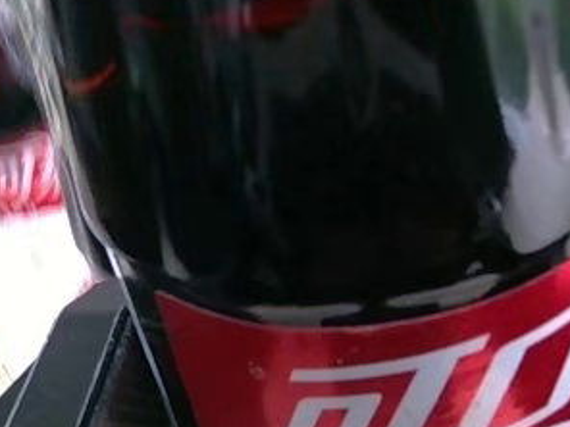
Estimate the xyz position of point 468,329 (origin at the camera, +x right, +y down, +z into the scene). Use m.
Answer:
(0.013, 0.008, 0.054)

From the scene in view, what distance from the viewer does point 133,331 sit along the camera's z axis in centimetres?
7.2

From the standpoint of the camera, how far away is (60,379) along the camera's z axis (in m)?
0.07

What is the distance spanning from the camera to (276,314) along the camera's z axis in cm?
5.6

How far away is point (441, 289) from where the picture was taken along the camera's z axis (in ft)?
0.17

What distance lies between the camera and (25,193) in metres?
0.21

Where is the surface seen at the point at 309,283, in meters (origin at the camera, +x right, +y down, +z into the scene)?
(0.002, 0.005, 0.055)

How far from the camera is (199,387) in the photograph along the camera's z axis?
2.50 inches

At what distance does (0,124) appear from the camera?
0.667 feet

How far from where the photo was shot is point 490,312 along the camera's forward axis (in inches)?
2.14

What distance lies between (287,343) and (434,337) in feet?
0.04

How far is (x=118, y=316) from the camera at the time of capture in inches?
2.91

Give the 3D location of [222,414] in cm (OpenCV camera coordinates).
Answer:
(-0.5, 1.7, 6.3)
